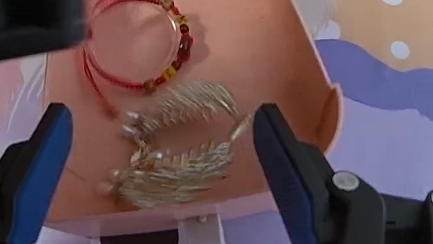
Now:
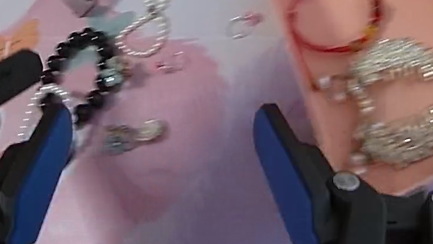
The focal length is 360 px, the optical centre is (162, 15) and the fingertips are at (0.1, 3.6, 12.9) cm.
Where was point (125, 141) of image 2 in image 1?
out of view
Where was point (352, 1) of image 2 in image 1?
[158, 25]
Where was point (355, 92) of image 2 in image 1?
[135, 126]
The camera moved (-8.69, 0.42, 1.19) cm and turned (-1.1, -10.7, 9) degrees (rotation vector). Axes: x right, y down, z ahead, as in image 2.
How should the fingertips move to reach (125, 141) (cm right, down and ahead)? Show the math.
Match in image 1: out of view, so can't triangulate
Depth by eye: about 24.6 cm
Right of the camera: about -2.7 cm
Down from the camera: about 9.0 cm
Offset = (right, down, depth) - fingertips = (-2.7, 9.0, 24.6) - (0.1, 3.6, 12.9) = (-2.8, 5.4, 11.7) cm
Would closing now pinch that exact spot? no
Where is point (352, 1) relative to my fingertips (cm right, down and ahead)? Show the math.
Match in image 1: (158, 25)
Lens distortion: too large to triangulate
Depth by eye: about 21.8 cm
Right of the camera: about 12.8 cm
Down from the camera: about -1.0 cm
Offset = (right, down, depth) - fingertips = (12.8, -1.0, 21.8) - (0.1, 3.6, 12.9) = (12.7, -4.6, 8.9) cm
Would closing now pinch that exact spot? no
